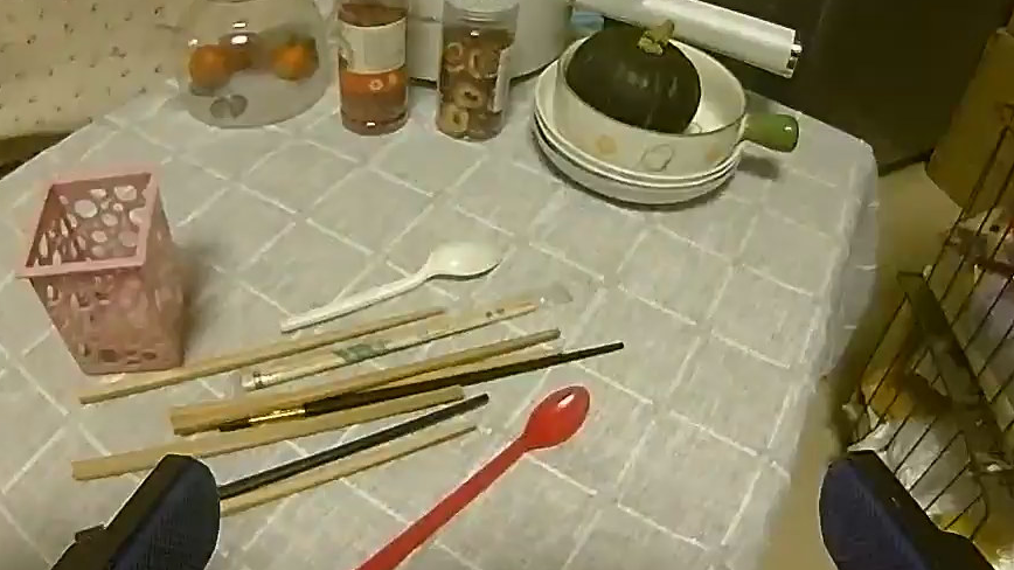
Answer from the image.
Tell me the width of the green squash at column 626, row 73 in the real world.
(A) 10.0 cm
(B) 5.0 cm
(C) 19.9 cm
(A)
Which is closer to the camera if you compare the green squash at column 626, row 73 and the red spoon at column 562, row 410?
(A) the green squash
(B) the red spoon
(B)
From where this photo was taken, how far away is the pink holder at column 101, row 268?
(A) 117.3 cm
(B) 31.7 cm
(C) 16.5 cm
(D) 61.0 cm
(B)
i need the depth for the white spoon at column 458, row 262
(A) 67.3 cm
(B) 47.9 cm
(B)
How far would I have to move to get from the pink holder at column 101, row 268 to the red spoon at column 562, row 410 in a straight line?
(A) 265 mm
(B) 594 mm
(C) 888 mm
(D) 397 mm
(A)
